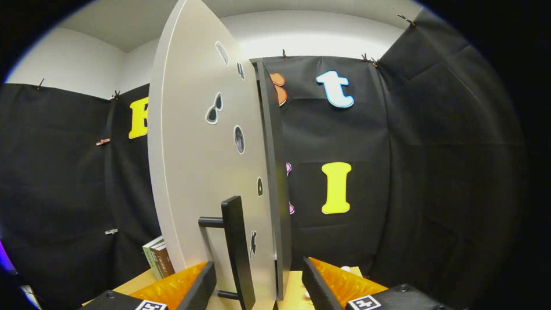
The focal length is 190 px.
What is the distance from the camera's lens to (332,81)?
1.018 metres

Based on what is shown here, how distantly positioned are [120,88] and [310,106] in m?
1.527

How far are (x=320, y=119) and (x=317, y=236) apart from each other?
0.713 meters

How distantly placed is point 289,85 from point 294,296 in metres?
1.171

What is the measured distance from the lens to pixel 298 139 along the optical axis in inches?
38.75

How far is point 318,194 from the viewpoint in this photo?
941mm

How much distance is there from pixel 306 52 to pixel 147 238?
1721mm

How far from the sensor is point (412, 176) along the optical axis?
32.89 inches

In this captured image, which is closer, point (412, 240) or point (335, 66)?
point (412, 240)

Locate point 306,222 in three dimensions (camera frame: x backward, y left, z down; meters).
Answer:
(-0.924, -0.171, 0.399)

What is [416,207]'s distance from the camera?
0.790 metres

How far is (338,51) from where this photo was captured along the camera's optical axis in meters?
1.073

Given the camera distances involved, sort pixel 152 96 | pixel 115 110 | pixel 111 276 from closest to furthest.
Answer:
pixel 152 96, pixel 111 276, pixel 115 110

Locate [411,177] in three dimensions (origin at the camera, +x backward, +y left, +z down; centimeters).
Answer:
(-84.2, -74.6, 10.1)

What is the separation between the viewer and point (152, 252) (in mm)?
546

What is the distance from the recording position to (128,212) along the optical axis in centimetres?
88.3

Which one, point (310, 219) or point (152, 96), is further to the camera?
point (310, 219)
